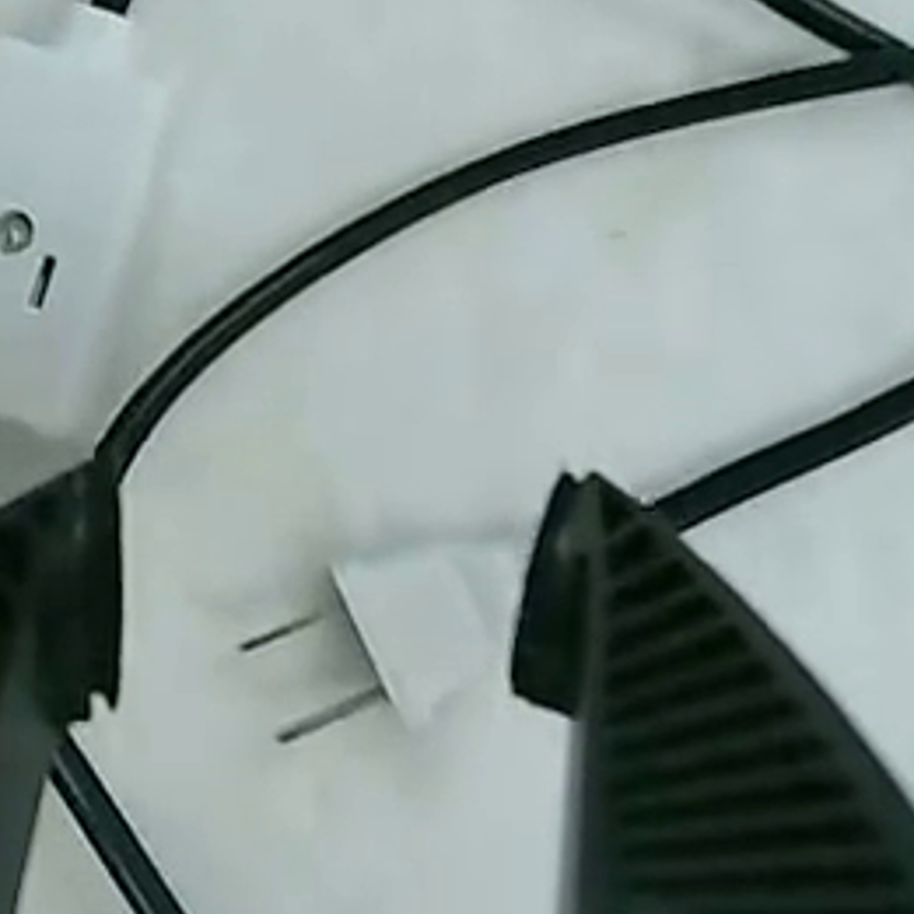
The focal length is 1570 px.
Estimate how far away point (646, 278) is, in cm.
20.5
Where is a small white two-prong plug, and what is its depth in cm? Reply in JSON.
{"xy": [400, 635], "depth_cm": 20.7}
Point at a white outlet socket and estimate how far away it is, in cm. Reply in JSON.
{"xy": [12, 229], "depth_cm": 20.1}
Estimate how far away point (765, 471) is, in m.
0.199
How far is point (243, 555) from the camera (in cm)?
21.1
